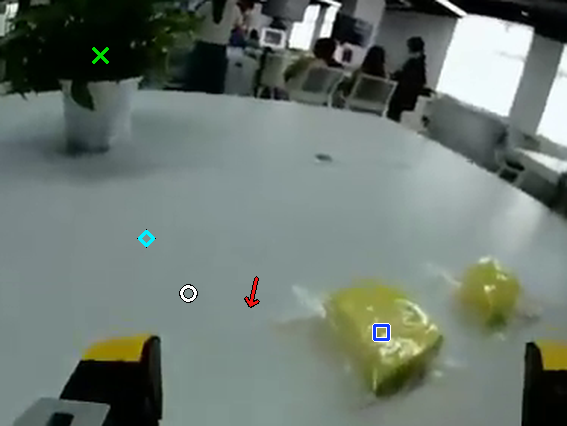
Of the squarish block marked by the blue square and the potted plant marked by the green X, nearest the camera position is the squarish block.
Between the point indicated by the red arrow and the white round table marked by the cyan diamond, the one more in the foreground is the point indicated by the red arrow.
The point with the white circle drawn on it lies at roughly 0.287 m from the camera.
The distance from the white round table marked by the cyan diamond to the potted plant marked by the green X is 0.306 m.
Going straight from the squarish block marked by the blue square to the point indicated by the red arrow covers 0.120 m.
